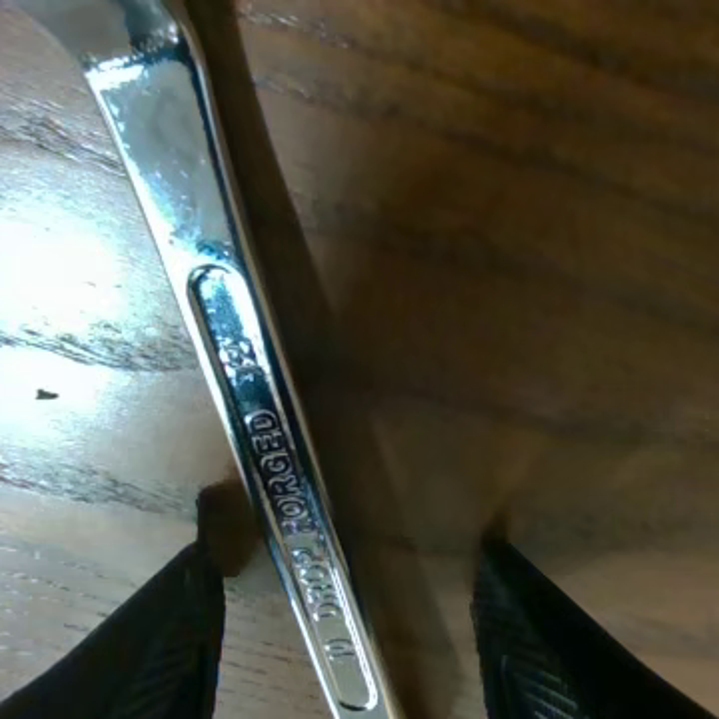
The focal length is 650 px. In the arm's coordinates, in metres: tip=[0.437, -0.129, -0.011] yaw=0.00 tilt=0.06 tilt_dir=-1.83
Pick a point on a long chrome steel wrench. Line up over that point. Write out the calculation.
Long chrome steel wrench: pixel (262, 440)
Going straight down, the gripper lands at: (344, 594)
Offset right in the image ≈ -0.010 m
Offset up in the image ≈ 0.027 m
Image right, in the arm's axes = (cos(yaw), sin(yaw)) = (cos(0.00), sin(0.00)) = (1.000, 0.000)
Image up, in the arm's axes = (-sin(yaw), cos(yaw)) = (0.000, 1.000)
Move = offset right × image right + offset up × image up = -0.010 × (1.000, 0.000) + 0.027 × (0.000, 1.000) = (-0.010, 0.027) m
Goal = tip + move = (0.437, -0.129) + (-0.010, 0.027) = (0.427, -0.102) m
Length of the move = √((-0.010)² + 0.027²) = 0.029 m
Lined up to begin with (within 0.02 m)? 0.029 ≥ 0.02, so no
